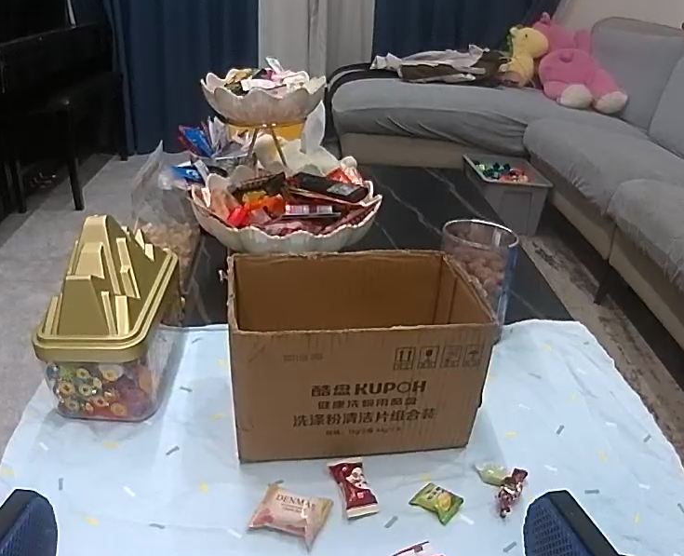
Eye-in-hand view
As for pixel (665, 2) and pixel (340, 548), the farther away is pixel (665, 2).
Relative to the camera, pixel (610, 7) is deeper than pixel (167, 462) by 220.7 centimeters.
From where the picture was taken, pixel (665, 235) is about 122.9 centimeters away.
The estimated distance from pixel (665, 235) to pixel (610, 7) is 219.1 centimeters.
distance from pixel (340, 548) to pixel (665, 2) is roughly 293.8 centimeters
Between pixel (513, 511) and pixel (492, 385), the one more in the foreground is pixel (513, 511).
